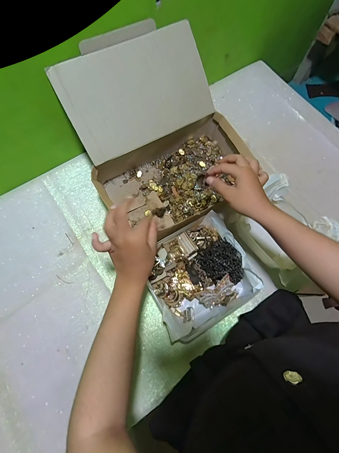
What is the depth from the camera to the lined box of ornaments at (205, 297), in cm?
50.1
